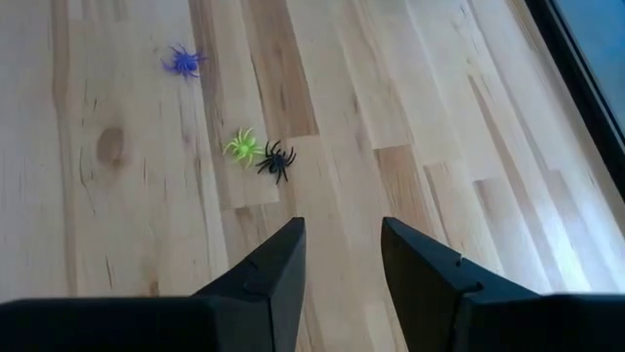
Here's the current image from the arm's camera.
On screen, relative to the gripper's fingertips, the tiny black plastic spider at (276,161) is higher.
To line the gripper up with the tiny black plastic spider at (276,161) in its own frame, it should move 4.4 cm to the left and 2.1 cm down.
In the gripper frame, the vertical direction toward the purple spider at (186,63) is up.
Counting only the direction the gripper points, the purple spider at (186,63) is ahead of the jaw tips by 17.3 cm.
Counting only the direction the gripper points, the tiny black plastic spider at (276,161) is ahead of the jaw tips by 14.0 cm.
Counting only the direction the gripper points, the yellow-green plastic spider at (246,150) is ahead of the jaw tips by 14.0 cm.
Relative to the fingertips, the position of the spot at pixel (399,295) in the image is lower.
